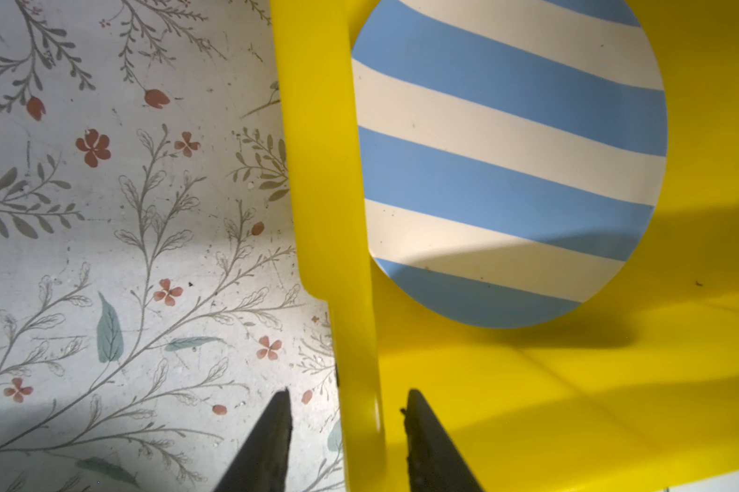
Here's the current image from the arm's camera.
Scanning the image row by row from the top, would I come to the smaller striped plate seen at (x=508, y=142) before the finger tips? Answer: yes
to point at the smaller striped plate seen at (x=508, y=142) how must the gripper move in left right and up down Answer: right by 0.095 m, then up by 0.048 m
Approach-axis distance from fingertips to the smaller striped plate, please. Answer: 0.118 m
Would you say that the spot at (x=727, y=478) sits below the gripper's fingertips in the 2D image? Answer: yes
